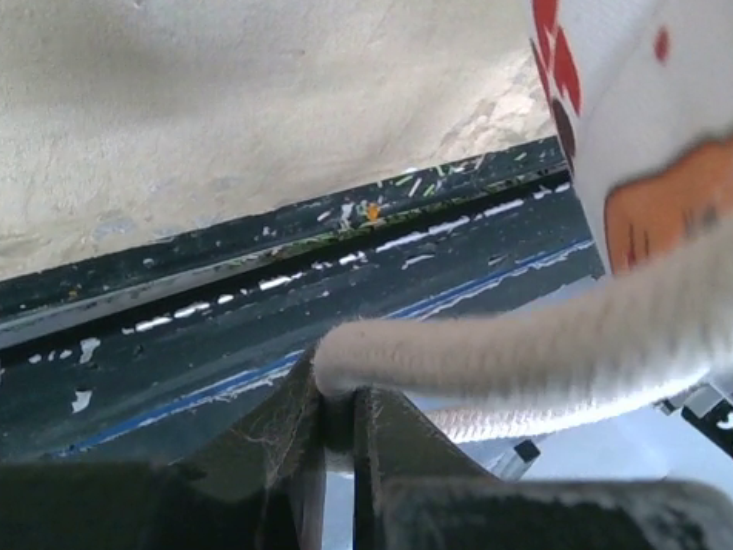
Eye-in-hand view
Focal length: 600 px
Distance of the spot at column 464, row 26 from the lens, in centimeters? I'd estimate 20.7cm.
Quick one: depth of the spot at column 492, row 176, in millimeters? 298mm, roughly.
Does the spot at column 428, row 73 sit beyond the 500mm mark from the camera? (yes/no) no
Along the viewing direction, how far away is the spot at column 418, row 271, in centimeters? Close to 31.2cm.
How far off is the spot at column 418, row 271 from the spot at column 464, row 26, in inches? They're about 5.3in apart.
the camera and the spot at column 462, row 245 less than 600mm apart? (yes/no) yes
